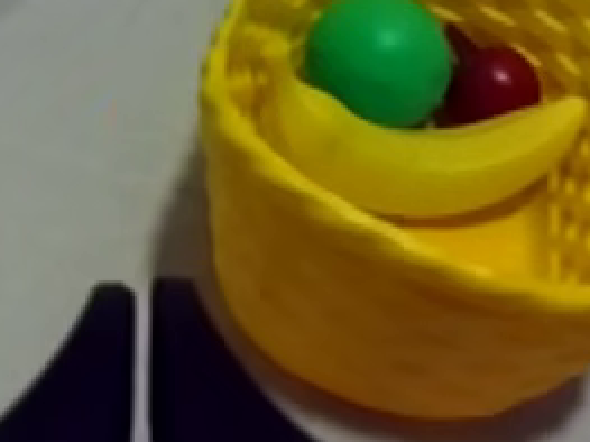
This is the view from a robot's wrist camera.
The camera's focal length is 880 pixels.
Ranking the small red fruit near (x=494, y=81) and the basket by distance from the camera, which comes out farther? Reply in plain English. Given the small red fruit near (x=494, y=81) and the basket, the farther one from the lens is the small red fruit.
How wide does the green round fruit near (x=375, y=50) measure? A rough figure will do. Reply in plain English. The true width of the green round fruit near (x=375, y=50) is 6 centimeters.
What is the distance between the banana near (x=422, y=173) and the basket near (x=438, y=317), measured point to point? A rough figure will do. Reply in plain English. The vector from the banana near (x=422, y=173) to the basket near (x=438, y=317) has a length of 12 centimeters.
